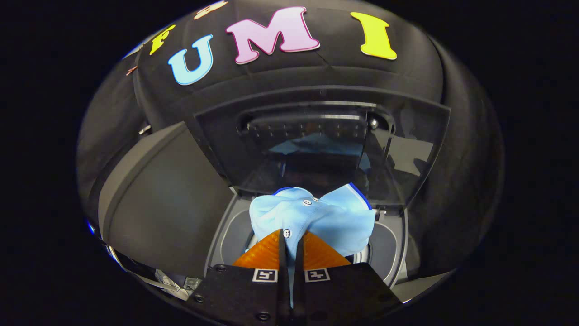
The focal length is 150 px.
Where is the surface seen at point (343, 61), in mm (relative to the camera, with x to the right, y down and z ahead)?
(188, -460, 387)

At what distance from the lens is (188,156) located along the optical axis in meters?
0.234

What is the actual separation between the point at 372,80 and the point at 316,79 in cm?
22.6

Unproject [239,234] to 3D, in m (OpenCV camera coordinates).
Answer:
(-0.116, 0.162, 0.278)

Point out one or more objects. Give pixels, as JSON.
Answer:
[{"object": "dark-edged collar", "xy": [357, 192]}, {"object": "small white button", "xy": [286, 233]}, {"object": "washing machine", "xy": [158, 213]}, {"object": "light blue shirt", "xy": [316, 217]}]

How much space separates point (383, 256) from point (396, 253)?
0.029 meters

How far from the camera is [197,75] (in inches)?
18.49

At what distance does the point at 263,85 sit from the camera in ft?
1.737

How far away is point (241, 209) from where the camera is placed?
0.295m

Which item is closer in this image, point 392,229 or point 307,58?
point 392,229

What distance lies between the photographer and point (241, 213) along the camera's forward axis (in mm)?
284

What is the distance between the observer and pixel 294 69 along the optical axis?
0.452 m

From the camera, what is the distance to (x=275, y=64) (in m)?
0.444

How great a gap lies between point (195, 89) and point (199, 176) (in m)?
0.646

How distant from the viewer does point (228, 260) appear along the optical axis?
0.221 m

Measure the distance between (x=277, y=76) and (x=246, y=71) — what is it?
144 mm

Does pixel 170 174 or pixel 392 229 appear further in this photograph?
pixel 392 229

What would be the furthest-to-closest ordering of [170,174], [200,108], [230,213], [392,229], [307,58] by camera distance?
[200,108]
[307,58]
[230,213]
[392,229]
[170,174]
